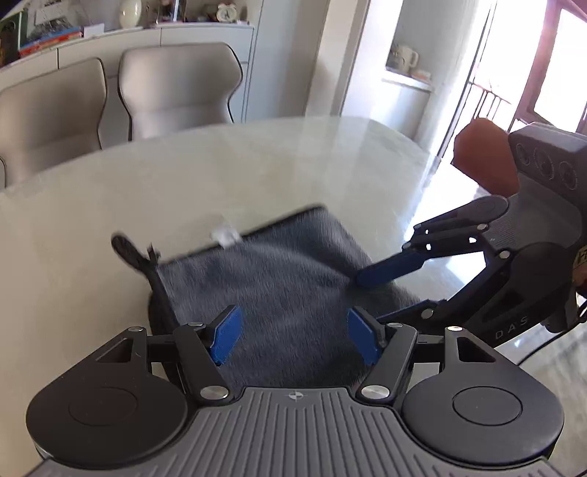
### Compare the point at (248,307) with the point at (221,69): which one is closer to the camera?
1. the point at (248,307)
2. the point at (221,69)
1.

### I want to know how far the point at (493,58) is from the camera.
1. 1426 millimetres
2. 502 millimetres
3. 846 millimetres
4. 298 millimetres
1.

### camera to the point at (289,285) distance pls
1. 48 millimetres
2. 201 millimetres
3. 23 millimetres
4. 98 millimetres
2.

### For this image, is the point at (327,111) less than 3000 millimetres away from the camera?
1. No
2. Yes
2.

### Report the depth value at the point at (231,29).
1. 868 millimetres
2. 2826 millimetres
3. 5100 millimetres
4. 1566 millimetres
1.

